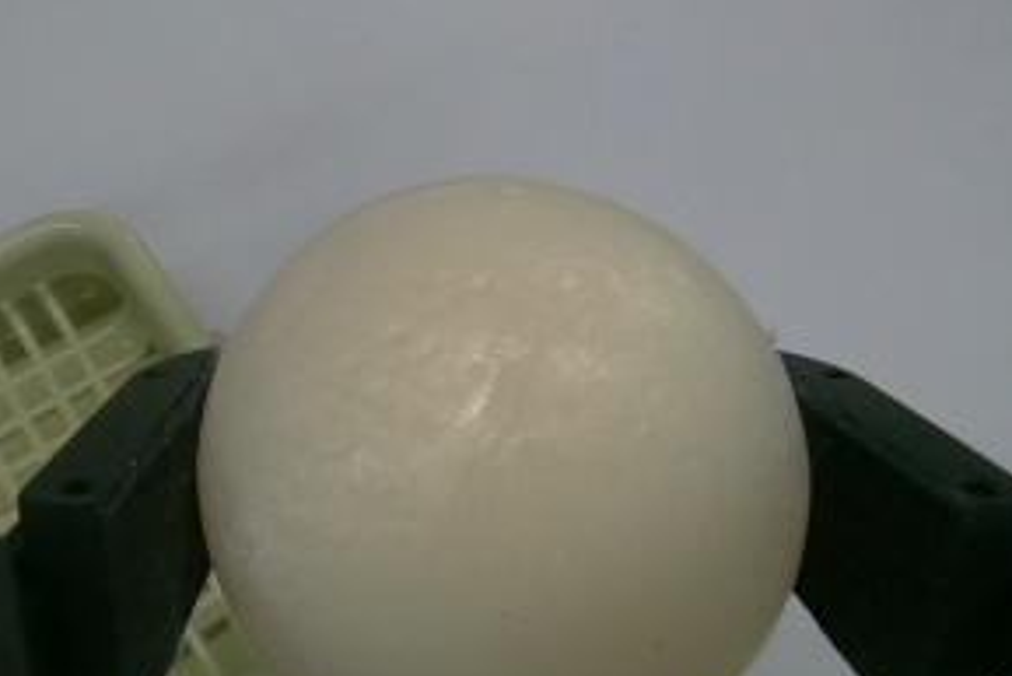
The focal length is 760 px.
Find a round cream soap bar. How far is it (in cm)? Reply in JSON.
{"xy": [509, 485], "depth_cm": 6.7}
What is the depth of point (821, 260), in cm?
21.6
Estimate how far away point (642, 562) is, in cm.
6.7
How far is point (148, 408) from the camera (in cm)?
8.0
